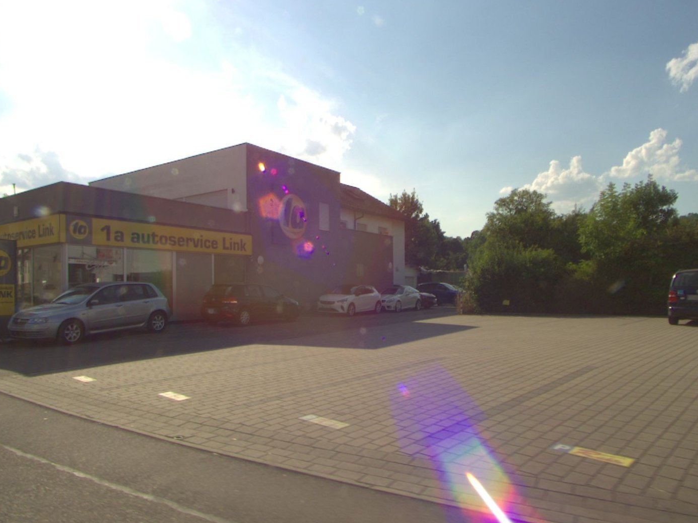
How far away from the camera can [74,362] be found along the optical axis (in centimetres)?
964

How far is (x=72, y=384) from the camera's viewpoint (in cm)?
729

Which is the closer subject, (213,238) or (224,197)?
(213,238)

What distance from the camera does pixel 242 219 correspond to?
20170 millimetres

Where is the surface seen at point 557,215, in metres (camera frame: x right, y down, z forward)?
(12.54, -2.68, 29.86)

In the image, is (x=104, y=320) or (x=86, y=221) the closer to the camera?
(x=104, y=320)

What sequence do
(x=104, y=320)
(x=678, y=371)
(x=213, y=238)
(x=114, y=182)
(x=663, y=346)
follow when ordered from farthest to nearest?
(x=114, y=182), (x=213, y=238), (x=104, y=320), (x=663, y=346), (x=678, y=371)

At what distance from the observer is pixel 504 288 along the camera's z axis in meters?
22.4

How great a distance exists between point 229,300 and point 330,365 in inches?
349

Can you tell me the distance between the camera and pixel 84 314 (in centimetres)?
1262

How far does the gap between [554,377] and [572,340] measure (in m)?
5.19

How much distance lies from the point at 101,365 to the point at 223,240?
33.0ft

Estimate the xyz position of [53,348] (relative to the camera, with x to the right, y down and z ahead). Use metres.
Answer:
(-7.09, 1.99, 11.68)

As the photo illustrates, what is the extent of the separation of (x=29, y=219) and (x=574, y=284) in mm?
20363

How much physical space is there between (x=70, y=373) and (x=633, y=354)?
33.2ft

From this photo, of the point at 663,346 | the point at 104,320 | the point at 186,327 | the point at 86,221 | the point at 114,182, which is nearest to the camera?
the point at 663,346

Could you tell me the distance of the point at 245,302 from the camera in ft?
55.8

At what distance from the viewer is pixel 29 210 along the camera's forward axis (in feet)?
51.7

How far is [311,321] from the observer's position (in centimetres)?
1988

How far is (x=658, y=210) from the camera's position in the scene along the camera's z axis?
27250 mm

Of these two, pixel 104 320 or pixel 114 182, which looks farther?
pixel 114 182

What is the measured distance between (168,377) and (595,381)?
6.31 metres

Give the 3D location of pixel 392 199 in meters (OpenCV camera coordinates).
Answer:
(5.16, -7.23, 59.86)
